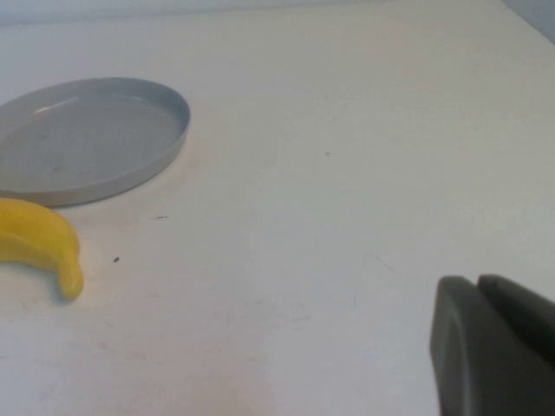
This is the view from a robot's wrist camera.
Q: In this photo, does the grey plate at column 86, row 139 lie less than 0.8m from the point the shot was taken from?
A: Yes
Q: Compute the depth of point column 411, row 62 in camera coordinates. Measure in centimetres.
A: 59.3cm
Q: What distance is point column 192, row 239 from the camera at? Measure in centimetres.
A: 36.4cm
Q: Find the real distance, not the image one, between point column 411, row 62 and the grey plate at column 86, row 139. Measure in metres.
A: 0.358m
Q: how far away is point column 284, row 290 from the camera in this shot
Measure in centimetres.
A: 32.3cm
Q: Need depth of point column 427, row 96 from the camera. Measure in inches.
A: 20.7in
